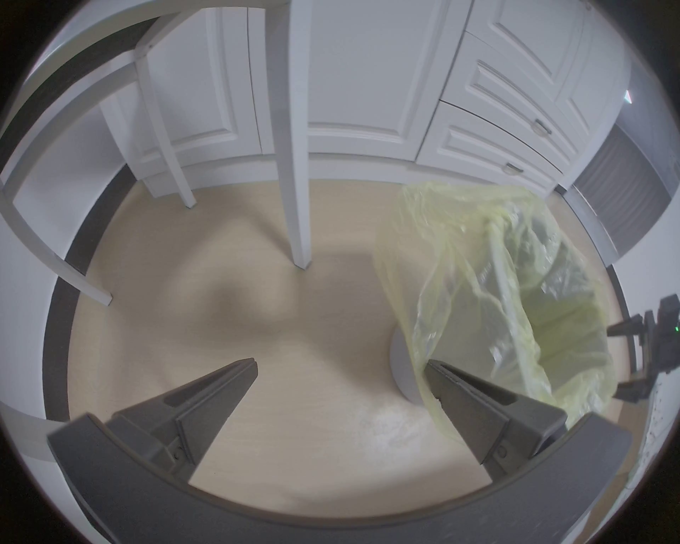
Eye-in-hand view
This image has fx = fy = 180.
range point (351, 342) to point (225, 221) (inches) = 15.0
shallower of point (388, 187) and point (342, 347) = point (342, 347)
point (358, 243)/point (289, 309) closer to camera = point (289, 309)
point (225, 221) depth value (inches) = 15.0
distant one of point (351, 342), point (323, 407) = point (351, 342)
